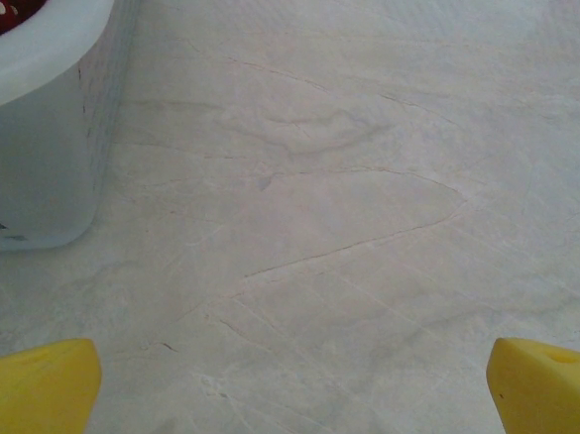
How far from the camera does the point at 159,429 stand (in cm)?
12.9

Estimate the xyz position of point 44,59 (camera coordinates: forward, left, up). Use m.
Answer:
(0.074, 0.047, 0.030)

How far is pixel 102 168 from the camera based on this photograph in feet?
0.597

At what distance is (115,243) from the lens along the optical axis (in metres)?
0.170

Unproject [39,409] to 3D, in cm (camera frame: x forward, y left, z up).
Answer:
(7.3, 4.8, -3.7)

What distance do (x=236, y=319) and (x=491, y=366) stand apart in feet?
0.301

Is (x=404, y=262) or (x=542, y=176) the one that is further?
(x=542, y=176)

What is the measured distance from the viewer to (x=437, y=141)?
8.74 inches

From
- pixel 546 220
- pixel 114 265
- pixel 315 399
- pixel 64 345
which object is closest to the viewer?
pixel 64 345

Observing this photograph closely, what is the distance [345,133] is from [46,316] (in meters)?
0.168

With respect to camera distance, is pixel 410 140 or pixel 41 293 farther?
pixel 410 140

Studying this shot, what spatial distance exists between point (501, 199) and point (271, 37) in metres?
0.187

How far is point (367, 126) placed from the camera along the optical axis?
0.738ft

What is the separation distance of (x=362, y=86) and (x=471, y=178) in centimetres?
9.1

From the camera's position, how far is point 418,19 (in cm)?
30.5

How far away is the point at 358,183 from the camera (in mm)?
199

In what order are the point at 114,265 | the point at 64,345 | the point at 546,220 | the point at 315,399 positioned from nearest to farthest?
the point at 64,345
the point at 315,399
the point at 114,265
the point at 546,220

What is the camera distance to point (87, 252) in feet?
0.545

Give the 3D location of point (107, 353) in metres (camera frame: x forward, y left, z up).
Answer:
(0.142, 0.067, -0.050)

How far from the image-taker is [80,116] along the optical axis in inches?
4.81

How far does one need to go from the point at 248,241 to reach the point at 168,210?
0.041m

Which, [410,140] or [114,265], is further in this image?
[410,140]
